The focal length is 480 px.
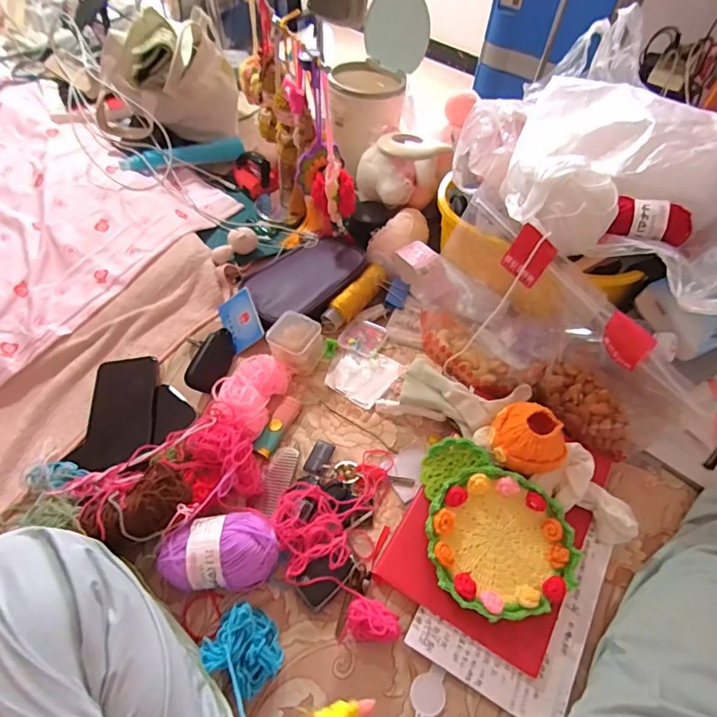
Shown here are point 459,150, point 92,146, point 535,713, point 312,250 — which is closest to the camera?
point 535,713

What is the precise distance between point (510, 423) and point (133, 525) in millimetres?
400

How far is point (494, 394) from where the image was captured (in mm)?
594

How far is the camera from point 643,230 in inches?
19.89

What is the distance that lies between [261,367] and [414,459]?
0.219 metres

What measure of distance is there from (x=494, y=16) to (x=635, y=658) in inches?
65.58

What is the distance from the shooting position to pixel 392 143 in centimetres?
72.5

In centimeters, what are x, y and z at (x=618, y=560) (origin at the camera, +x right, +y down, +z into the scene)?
(28.5, 22.2, 52.5)

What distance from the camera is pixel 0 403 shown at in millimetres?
605

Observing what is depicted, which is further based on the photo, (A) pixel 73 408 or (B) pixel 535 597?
(A) pixel 73 408

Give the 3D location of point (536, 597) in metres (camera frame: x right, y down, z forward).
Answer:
(0.173, 0.233, 0.467)

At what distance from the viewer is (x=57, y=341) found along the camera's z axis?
638 millimetres

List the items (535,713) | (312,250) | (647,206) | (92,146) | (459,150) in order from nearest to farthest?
(535,713) < (647,206) < (459,150) < (312,250) < (92,146)

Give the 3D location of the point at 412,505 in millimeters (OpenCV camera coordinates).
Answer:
(60, 163, 532)

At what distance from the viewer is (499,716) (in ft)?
1.450

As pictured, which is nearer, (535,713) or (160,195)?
(535,713)

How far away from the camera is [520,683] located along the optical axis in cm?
45.2

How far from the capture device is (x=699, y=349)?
536 millimetres

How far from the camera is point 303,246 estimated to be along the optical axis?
75.2 cm

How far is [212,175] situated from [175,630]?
2.416 feet

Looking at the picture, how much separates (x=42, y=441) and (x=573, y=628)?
0.624 meters

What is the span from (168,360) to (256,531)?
0.944ft

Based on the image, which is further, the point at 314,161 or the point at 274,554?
the point at 314,161
